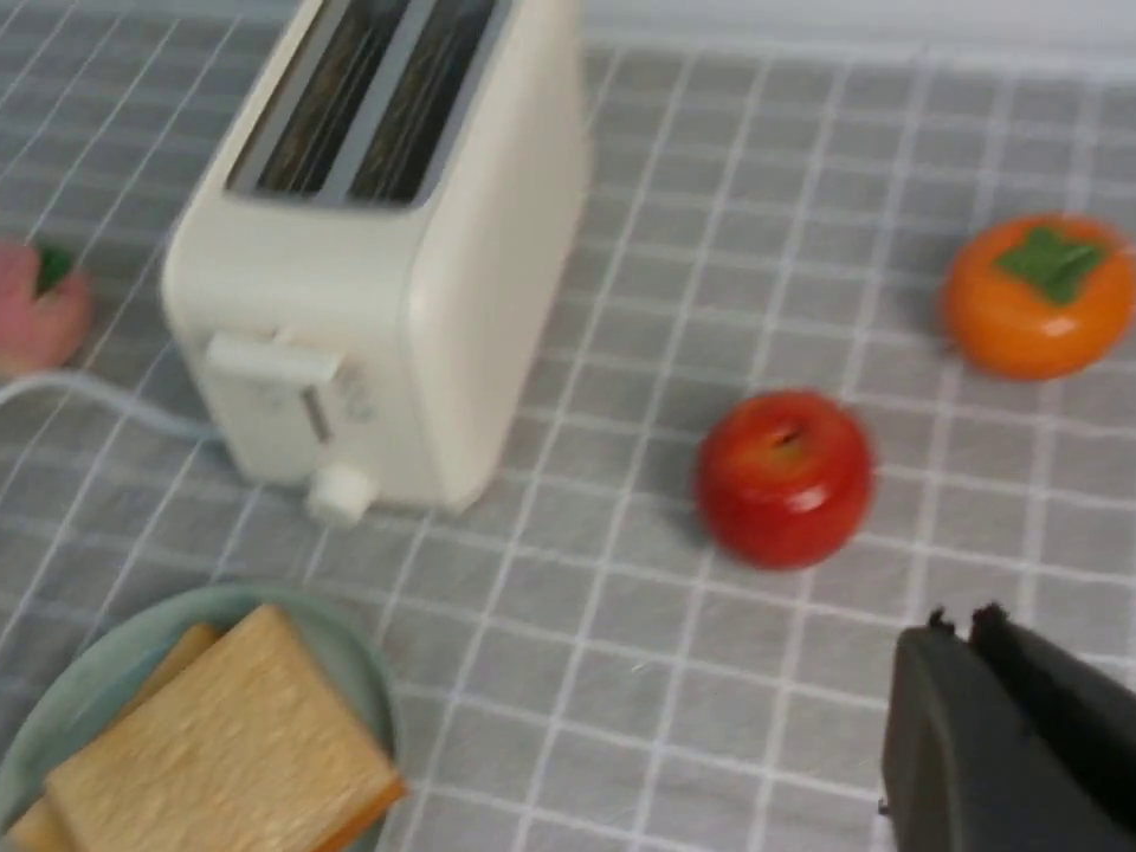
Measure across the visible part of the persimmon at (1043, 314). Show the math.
True size ≈ 8.0 cm
Edges: (1043, 213), (1043, 380)
Apparent size = 380 − 213 = 167 px
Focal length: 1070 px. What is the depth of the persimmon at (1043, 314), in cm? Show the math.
Distance = focal length × true size ÷ apparent size = 1070 × 8.0 ÷ 167 = 51.3 cm
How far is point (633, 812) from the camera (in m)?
0.458
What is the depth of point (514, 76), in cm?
46.6
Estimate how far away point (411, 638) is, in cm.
51.6
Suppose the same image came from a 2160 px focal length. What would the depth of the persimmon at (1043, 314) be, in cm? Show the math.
Distance = focal length × true size ÷ apparent size = 2160 × 8.0 ÷ 167 = 103.5 cm
